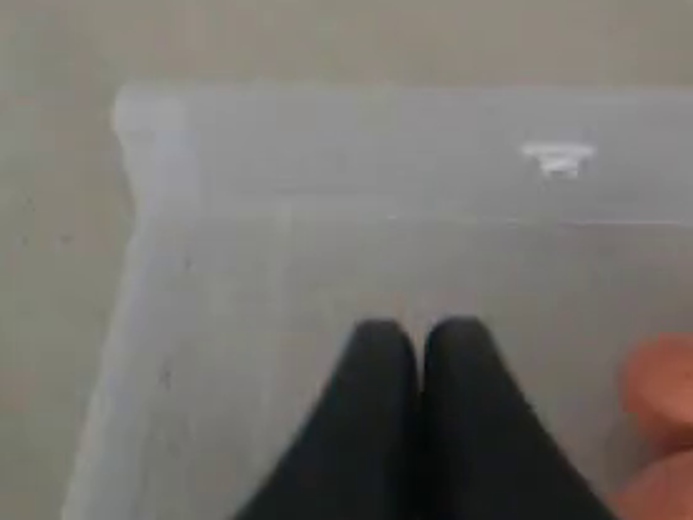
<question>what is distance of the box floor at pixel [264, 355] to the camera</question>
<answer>approximately 0.481 m</answer>
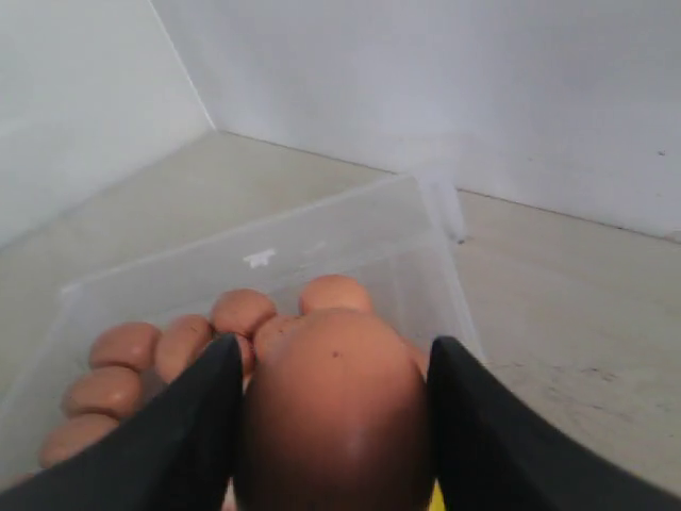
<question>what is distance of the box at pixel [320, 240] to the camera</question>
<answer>approximately 0.450 m</answer>
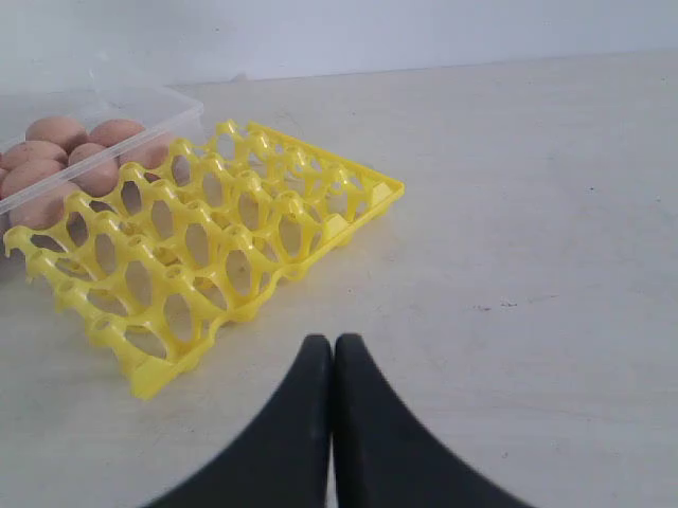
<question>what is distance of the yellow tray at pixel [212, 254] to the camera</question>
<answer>approximately 0.363 m</answer>
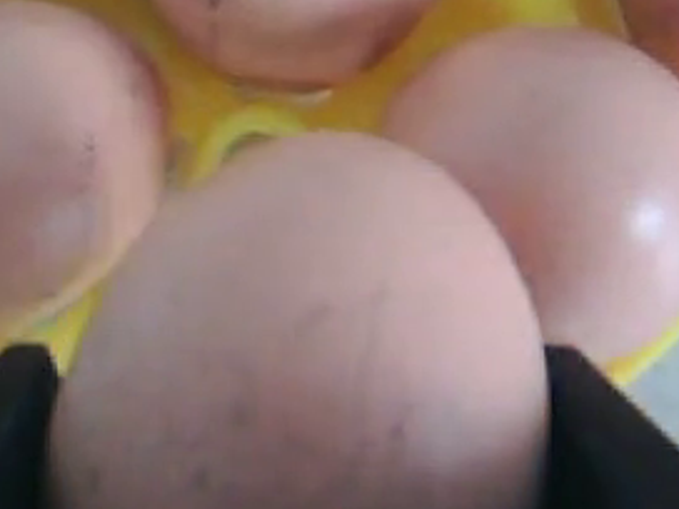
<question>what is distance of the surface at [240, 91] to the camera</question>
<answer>approximately 0.168 m</answer>
